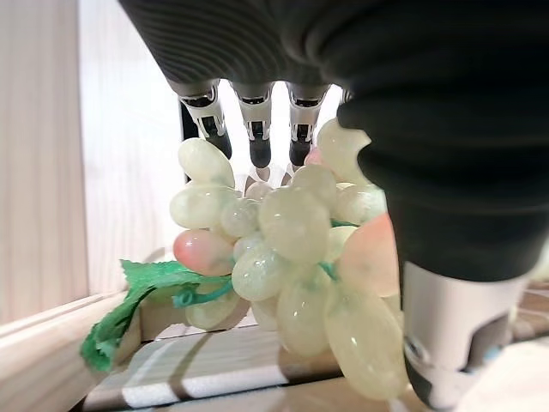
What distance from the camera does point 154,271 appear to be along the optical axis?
12.8 cm

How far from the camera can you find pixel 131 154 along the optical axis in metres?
0.17

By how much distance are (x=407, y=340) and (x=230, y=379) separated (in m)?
0.06

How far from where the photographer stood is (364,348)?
80 millimetres

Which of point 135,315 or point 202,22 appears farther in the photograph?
point 135,315

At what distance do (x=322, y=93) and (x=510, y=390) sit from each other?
119 mm

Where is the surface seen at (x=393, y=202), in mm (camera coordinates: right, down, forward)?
(22, -4, 53)

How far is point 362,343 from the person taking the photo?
0.264 ft

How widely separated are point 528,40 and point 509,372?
101mm

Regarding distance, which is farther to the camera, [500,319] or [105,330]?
[105,330]

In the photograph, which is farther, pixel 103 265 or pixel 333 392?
pixel 103 265

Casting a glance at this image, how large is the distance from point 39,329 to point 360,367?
0.11m

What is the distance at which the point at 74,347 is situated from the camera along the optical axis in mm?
95

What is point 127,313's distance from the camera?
118mm

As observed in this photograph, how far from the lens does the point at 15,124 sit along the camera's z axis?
0.357ft

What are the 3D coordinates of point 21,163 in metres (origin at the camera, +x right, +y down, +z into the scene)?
(-0.106, -0.025, 0.110)

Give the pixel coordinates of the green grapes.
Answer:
(292, 257)

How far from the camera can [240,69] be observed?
0.08 meters
